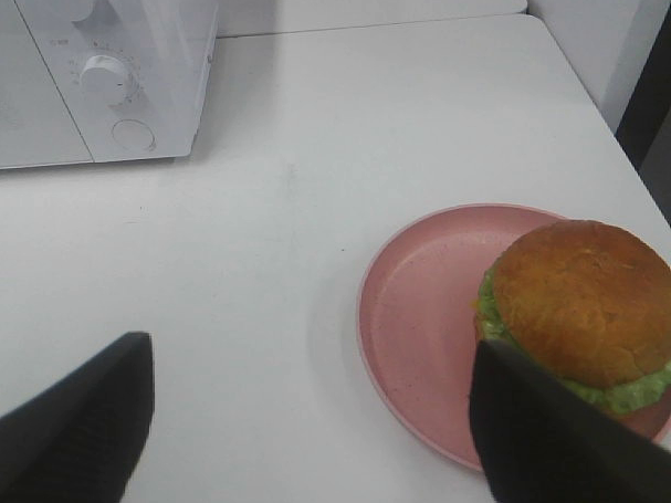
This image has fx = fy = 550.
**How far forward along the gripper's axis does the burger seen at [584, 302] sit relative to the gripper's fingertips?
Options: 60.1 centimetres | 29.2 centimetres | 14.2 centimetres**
14.2 centimetres

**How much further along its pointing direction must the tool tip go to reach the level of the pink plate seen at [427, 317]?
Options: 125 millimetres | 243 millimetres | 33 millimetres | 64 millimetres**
243 millimetres

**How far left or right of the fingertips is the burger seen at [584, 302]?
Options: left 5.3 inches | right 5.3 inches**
right 5.3 inches

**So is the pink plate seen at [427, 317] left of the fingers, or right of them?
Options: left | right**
right

